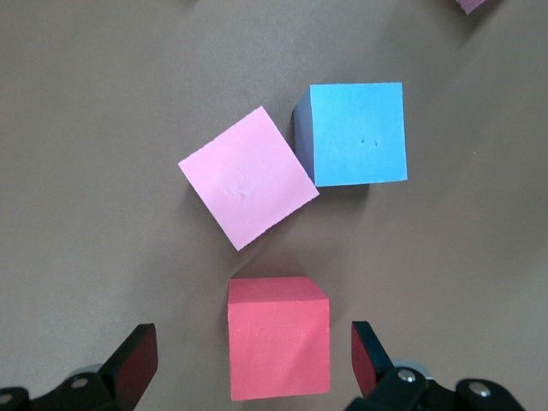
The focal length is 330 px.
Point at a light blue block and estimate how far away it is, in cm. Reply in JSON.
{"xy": [348, 124], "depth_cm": 19.9}
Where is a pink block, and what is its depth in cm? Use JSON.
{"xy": [278, 316], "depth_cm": 20.1}
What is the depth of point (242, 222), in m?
0.20
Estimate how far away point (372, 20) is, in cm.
25.8
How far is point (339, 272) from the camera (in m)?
0.26
